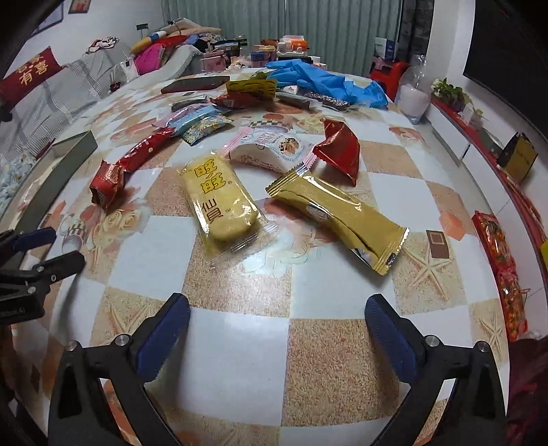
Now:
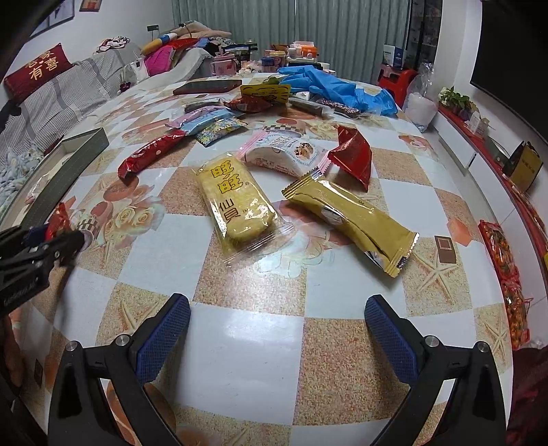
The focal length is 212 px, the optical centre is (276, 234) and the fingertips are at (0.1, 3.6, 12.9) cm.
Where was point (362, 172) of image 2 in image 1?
[350, 166]
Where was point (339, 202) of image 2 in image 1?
[325, 198]
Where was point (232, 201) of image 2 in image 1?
[215, 201]
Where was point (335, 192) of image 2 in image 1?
[320, 188]
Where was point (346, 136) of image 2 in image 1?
[333, 129]
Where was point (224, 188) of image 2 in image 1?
[207, 188]
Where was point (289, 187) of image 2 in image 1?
[274, 184]
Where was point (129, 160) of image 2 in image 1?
[123, 161]
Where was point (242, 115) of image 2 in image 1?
[229, 111]
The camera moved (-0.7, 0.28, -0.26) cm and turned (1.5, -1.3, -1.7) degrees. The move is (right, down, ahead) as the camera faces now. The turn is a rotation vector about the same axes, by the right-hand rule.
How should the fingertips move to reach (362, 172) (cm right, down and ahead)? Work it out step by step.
In image 1: (350, 166)
Lens distortion: small
With the camera's turn undone = (350, 166) rotated by (-1.5, 1.3, 1.7) degrees = (357, 174)
Parallax in x = 357 - 362 = -5 px, too small to triangulate
Depth ≈ 16.5 cm
Right of the camera ≈ 7.4 cm
Down from the camera ≈ -5.3 cm
Offset = (right, down, depth) - fingertips = (7.4, -5.3, 16.5) - (0.1, 3.6, 12.9) = (7.3, -8.9, 3.6) cm
Between the fingers? no
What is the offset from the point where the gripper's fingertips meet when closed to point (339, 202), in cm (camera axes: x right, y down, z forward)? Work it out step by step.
In image 1: (325, 198)
Lens distortion: small
With the camera's turn undone = (325, 198) rotated by (-1.5, 1.3, 1.7) degrees = (331, 205)
Parallax in x = 331 - 339 = -8 px, too small to triangulate
Depth ≈ 13.5 cm
Right of the camera ≈ 4.2 cm
Down from the camera ≈ -2.1 cm
Offset = (right, down, depth) - fingertips = (4.2, -2.1, 13.5) - (0.1, 3.6, 12.9) = (4.1, -5.7, 0.6) cm
Between the fingers? no
